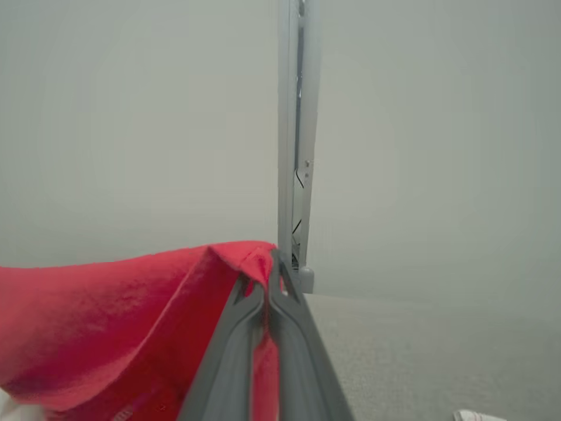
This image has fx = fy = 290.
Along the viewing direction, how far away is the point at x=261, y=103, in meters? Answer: About 0.583 meters.
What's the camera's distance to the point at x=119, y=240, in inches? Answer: About 28.4 inches.
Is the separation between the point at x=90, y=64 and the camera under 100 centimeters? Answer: Yes.
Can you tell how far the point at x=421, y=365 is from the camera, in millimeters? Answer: About 294 millimeters.
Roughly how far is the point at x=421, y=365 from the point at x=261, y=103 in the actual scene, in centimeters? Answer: About 50.5 centimeters.
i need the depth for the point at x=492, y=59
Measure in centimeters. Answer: About 52.1 centimeters.
